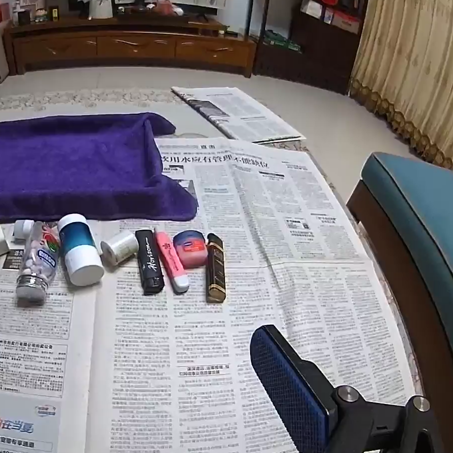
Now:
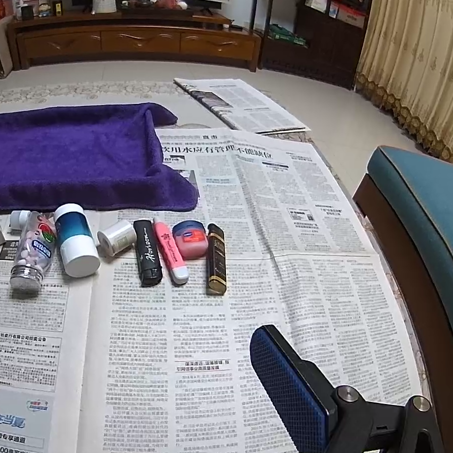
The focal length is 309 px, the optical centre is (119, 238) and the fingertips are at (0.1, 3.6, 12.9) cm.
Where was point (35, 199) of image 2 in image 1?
[37, 208]
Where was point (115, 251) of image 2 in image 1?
[118, 260]
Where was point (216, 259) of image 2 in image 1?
[215, 268]
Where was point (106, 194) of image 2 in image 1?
[108, 204]
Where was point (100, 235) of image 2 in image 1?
[103, 245]
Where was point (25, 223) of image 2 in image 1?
[29, 232]
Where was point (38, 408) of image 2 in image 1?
[46, 413]
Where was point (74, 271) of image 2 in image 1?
[78, 280]
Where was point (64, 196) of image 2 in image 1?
[66, 205]
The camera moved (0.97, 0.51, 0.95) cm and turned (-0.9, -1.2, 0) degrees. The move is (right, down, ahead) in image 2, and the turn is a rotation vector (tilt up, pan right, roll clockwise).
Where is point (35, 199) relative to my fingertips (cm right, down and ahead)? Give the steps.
In image 1: (37, 208)
Lens distortion: small
With the camera's turn undone = (37, 208) rotated by (0.9, 1.2, 0) degrees = (44, 203)
Disparity in x = 44 - 35 = 9 px, too small to triangulate
Estimated depth ~ 36.1 cm
Right of the camera ~ -10.2 cm
Down from the camera ~ -4.6 cm
Offset = (right, down, depth) - fingertips = (-10.2, -4.6, 36.1) - (0.1, 3.6, 12.9) = (-10.3, -8.2, 23.2) cm
Between the fingers? no
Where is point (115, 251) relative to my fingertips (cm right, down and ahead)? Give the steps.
In image 1: (118, 260)
Lens distortion: small
With the camera's turn undone = (118, 260) rotated by (0.9, 1.2, 0) degrees = (124, 255)
Disparity in x = 124 - 115 = 9 px, too small to triangulate
Estimated depth ~ 31.5 cm
Right of the camera = (x - centre x) * depth / focal length = (115 - 119) * 31.5 / 309 = -0.4 cm
Down from the camera = (y - centre y) * depth / focal length = (251 - 238) * 31.5 / 309 = 1.3 cm
Offset = (right, down, depth) - fingertips = (-0.4, 1.3, 31.5) - (0.1, 3.6, 12.9) = (-0.5, -2.3, 18.6) cm
Between the fingers? no
